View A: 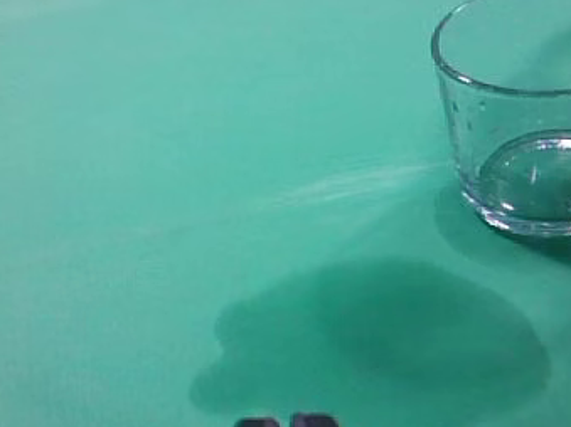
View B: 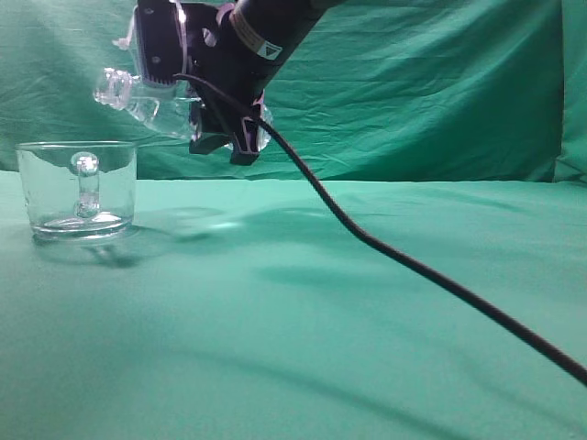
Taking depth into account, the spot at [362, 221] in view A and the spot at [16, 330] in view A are 0.16 meters apart.
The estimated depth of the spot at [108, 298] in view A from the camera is 0.35 meters.
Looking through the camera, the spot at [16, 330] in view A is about 0.35 meters away.
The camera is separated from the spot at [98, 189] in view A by 0.42 meters.
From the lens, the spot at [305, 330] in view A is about 0.32 meters away.
